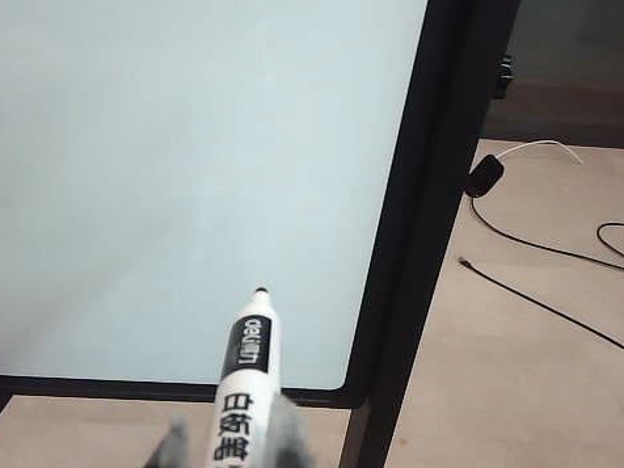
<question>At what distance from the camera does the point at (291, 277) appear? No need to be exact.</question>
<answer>Depth: 0.34 m.</answer>
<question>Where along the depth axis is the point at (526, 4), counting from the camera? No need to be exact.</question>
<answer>It's roughly 2.19 m from the lens.</answer>
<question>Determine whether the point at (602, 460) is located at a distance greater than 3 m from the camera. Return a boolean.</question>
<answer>false</answer>
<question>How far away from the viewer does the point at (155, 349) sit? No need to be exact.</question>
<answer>0.36 m or so.</answer>
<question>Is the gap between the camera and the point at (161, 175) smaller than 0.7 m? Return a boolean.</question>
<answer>true</answer>
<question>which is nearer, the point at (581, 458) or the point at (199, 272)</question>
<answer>The point at (199, 272).</answer>
